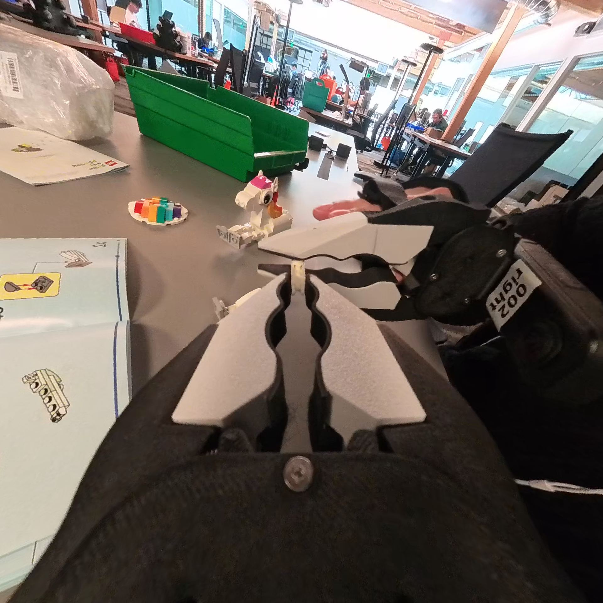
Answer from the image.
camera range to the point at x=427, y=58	4.367 m
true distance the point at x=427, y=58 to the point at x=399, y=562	6.427 m
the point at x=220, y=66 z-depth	3.706 m
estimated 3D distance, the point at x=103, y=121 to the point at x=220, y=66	4.642 m
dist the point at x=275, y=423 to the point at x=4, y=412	0.130 m
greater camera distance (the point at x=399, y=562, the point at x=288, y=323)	The point at x=288, y=323
